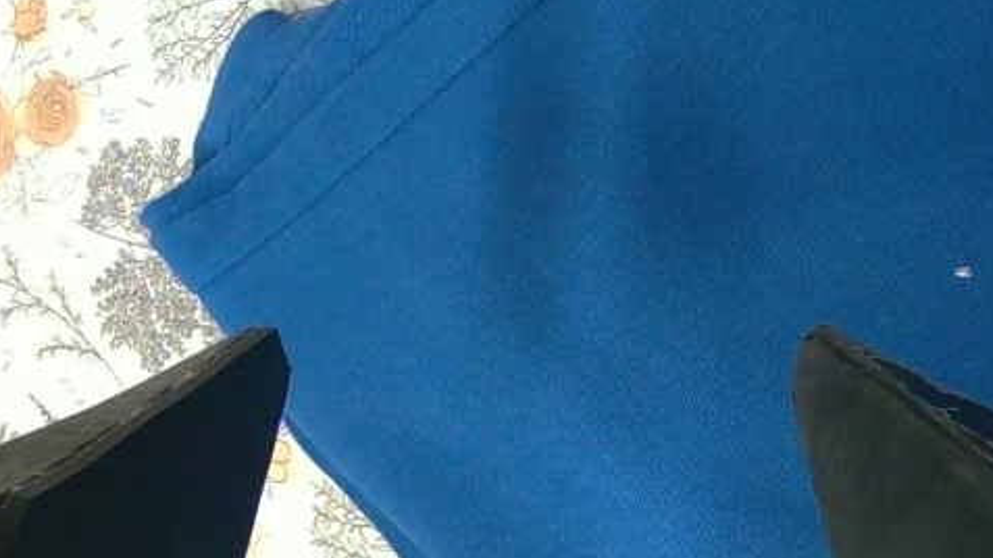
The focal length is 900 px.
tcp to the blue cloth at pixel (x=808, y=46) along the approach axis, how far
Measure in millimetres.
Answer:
99 millimetres
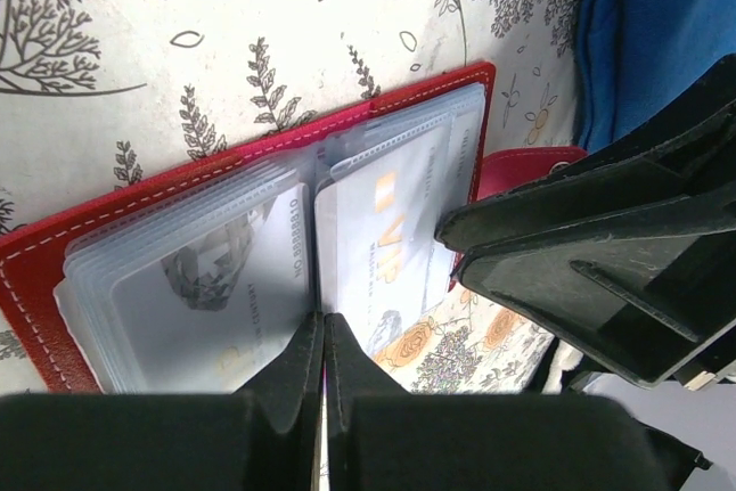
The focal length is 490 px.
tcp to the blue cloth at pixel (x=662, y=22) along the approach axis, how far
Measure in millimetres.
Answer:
106 millimetres
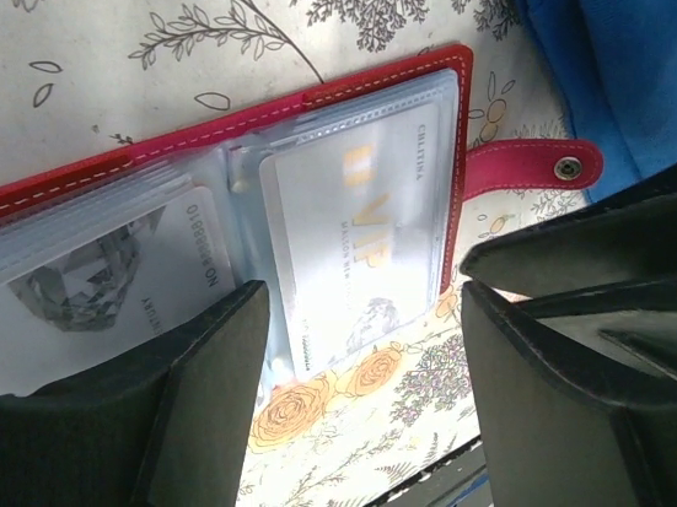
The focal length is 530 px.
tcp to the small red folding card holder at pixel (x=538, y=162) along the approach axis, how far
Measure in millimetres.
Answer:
56 millimetres
